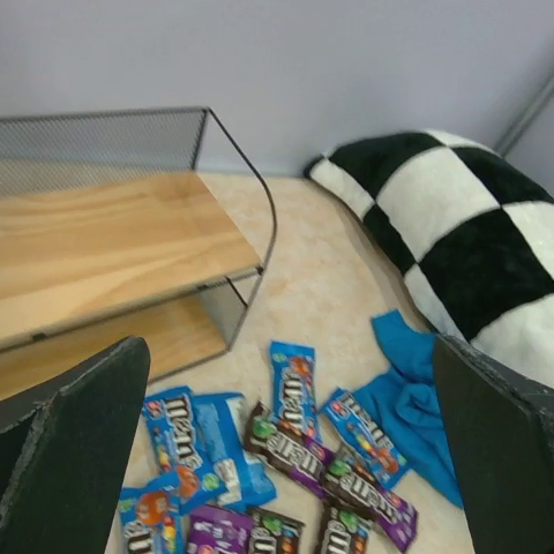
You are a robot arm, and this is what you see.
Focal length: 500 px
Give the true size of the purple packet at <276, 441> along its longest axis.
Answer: 10.0 centimetres or so.
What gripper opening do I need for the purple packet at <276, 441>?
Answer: It measures about 4.5 centimetres.
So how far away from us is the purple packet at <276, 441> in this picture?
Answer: Looks like 54.3 centimetres.
